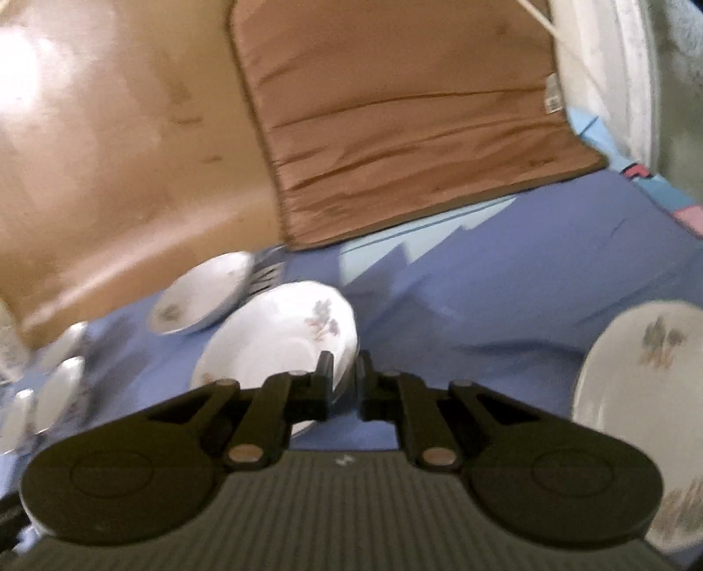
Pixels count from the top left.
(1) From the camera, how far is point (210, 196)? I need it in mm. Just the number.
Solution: 376
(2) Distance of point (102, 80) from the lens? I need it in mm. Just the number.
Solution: 255
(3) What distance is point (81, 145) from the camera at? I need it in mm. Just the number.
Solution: 301
